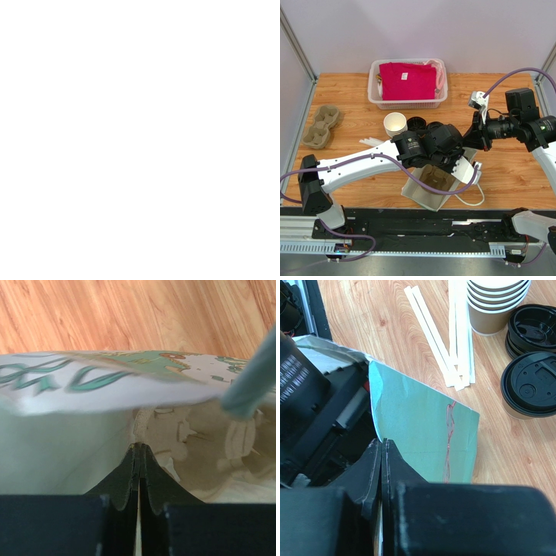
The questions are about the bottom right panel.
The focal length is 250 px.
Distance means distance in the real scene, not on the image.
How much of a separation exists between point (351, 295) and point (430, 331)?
0.695 ft

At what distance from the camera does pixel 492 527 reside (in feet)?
0.107

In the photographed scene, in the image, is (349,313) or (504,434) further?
(349,313)

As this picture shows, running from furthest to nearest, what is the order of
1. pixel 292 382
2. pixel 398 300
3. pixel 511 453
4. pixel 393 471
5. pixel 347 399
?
pixel 398 300 → pixel 511 453 → pixel 347 399 → pixel 292 382 → pixel 393 471

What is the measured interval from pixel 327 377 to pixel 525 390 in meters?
0.267

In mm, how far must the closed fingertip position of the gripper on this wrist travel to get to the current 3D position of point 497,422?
325

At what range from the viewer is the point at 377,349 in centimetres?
49.7

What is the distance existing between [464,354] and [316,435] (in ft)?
1.251

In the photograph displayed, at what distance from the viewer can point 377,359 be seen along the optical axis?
49.5cm

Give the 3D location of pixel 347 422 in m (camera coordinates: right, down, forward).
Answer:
(-0.043, 0.002, 0.146)

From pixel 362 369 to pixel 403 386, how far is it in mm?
36

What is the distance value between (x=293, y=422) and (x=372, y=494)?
8.3 cm

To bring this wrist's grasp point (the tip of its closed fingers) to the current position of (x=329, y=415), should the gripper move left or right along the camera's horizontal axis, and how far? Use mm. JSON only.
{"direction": "left", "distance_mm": 29}

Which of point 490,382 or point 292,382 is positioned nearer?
point 292,382

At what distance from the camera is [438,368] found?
1.542ft

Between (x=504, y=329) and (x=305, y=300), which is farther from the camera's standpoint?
(x=305, y=300)

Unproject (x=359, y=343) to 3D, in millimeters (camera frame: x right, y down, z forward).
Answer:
(-122, -156, 507)

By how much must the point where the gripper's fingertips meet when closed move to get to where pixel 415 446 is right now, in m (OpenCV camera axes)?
(0.021, 0.006, 0.050)

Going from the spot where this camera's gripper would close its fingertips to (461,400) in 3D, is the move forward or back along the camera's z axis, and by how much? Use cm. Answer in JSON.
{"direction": "forward", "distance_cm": 30.3}

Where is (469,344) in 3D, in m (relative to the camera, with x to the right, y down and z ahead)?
(0.092, -0.134, 0.469)

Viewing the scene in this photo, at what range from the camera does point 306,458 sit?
0.131 metres

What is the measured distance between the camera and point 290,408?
0.126 metres

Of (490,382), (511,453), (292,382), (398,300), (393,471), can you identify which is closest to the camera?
(393,471)

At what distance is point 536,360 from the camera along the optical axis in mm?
342

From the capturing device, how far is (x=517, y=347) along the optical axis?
0.400 metres

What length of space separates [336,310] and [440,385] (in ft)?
0.978

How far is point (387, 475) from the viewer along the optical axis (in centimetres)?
9.0
